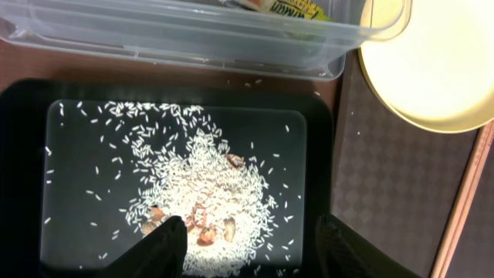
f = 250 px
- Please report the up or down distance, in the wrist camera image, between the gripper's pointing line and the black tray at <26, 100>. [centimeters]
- Up 1.1 cm.
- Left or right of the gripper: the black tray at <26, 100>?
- Left.
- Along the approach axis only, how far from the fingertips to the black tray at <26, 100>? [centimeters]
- 12.9 cm.
